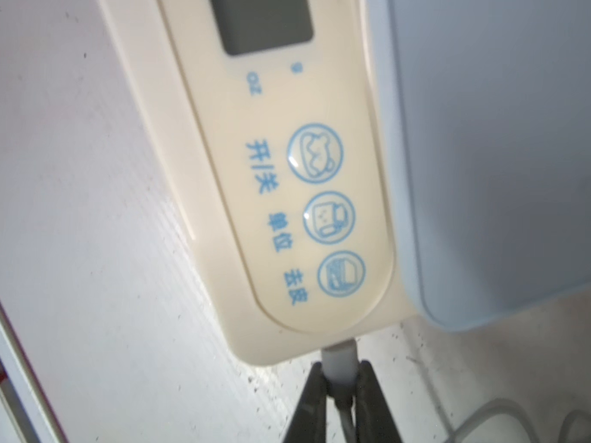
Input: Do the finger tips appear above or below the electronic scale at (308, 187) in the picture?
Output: Below.
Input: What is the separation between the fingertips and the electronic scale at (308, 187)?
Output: About 64mm.
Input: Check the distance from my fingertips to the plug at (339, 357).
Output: About 20mm.
